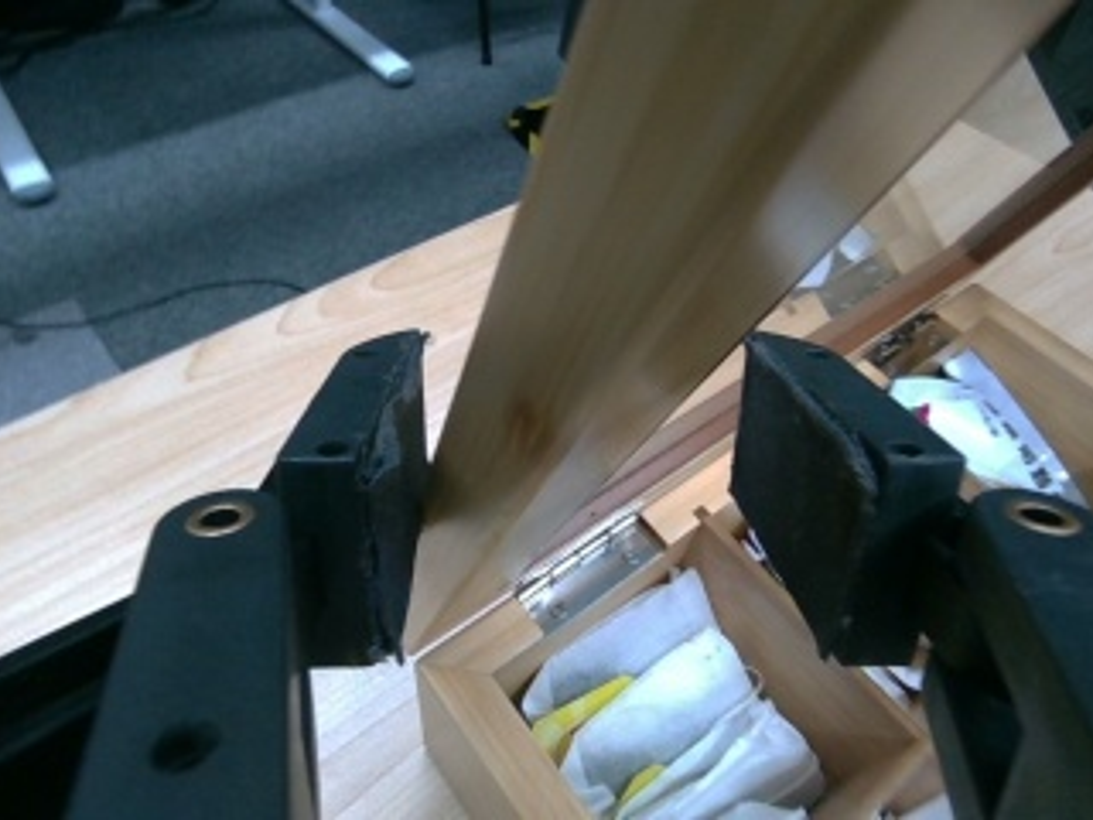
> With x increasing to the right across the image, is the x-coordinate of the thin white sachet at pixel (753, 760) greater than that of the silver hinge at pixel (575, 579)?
Yes
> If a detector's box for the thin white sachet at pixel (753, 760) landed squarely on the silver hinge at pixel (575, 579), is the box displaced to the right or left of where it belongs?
Left
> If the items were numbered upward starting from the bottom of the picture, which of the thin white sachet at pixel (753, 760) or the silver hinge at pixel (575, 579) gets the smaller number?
The thin white sachet
